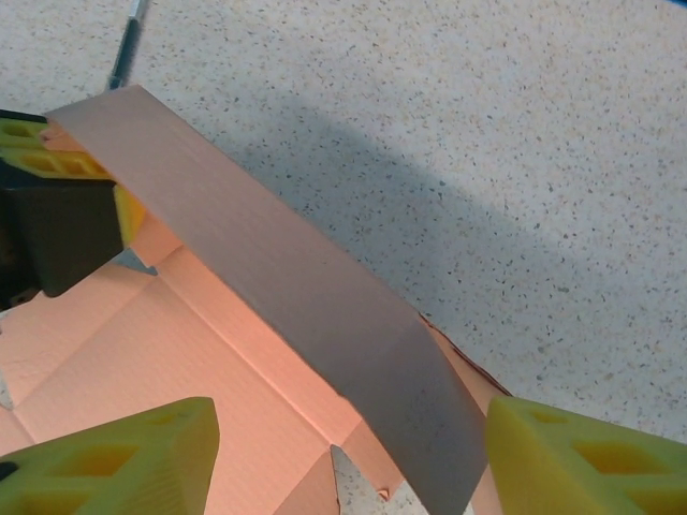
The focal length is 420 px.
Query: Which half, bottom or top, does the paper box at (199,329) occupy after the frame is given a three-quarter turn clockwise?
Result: bottom
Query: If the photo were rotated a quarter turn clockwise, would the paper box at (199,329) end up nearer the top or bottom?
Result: top
